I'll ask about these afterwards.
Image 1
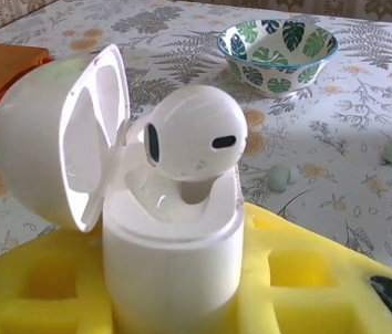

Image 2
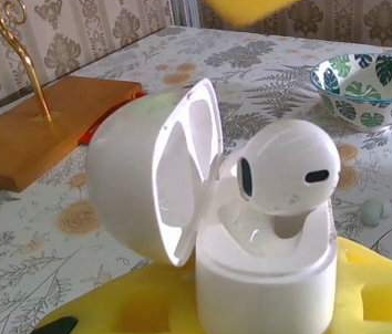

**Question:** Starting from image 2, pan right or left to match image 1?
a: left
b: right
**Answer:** b

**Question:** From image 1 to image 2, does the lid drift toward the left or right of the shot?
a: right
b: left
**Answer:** a

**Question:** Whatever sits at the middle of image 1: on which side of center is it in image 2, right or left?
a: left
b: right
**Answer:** b

